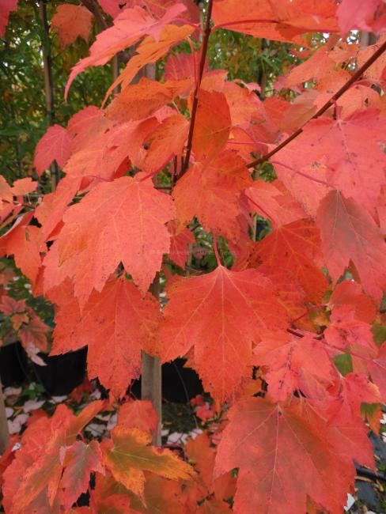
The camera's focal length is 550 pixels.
The real-world width of the slender trunk located at (152, 361) is close to 0.022 m.
From the camera's viewpoint, the closer of the black nursery pot located at (175, 383) and the leaf stem located at (216, 249) is the leaf stem.
The range from the camera to the slender trunk located at (152, 361) is 0.685 m.
